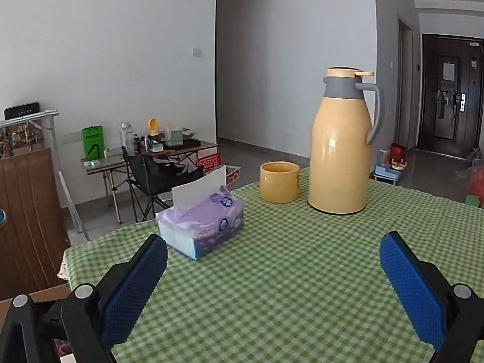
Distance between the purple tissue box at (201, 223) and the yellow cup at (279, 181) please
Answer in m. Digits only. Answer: 0.241
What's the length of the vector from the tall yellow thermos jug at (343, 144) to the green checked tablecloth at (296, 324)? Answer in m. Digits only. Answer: 0.349
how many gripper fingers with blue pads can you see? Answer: two of them
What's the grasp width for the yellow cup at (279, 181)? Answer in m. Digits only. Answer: 0.092
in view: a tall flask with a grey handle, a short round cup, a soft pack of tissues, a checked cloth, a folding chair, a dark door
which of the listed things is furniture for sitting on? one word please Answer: chair
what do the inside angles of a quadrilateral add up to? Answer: they add up to 360 degrees.
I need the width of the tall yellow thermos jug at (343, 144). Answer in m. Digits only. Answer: 0.129
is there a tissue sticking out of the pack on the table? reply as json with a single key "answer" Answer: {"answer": "yes"}
